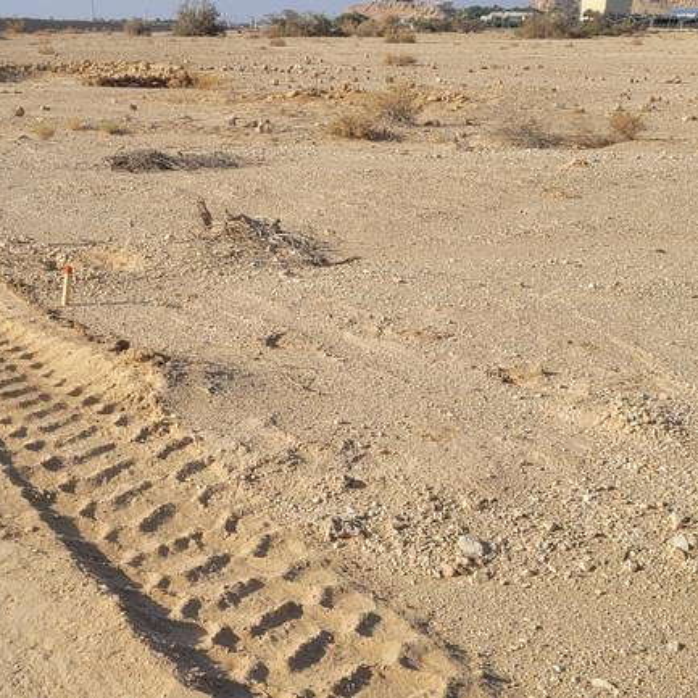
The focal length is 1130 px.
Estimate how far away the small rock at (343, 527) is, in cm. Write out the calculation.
Opposite edges: (323, 530), (364, 526)
True size ≈ 19.6 cm
Size in pixels = √((364 - 323)² + (530 - 526)²) = 41 px
Distance from the camera = focal length × true size / size in pixels = 1130 × 19.6 / 41 = 540.2 cm
